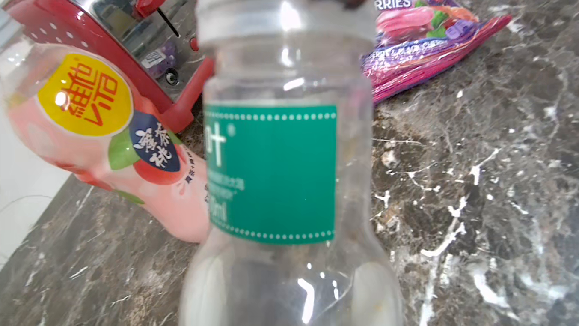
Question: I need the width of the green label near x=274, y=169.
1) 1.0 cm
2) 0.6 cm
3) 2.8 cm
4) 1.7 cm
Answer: 3

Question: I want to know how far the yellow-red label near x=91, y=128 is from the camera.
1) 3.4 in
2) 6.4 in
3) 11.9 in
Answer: 2

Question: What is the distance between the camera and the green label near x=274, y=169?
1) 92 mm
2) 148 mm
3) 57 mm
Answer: 3

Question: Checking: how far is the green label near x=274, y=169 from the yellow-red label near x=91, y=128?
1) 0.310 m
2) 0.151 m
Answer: 2

